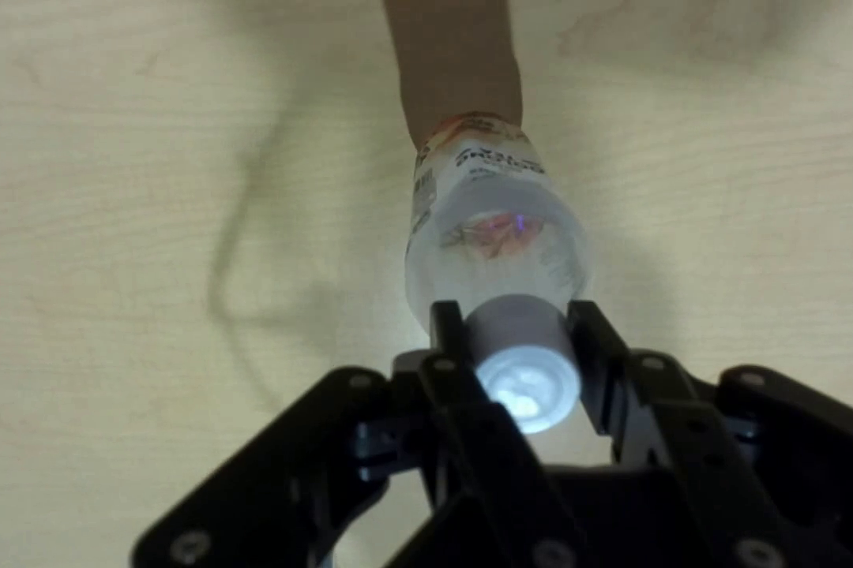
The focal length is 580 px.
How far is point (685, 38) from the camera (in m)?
0.321
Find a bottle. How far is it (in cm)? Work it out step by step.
Location: (495, 245)
Endpoints: (405, 264), (589, 280)
Apparent size = √((589 − 405)² + (280 − 264)²) = 185 px
Actual size ≈ 6.1 cm
Depth = focal length × actual size / apparent size = 580 × 6.1 / 185 = 19.1 cm
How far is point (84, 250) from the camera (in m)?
0.389
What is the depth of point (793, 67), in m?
0.327
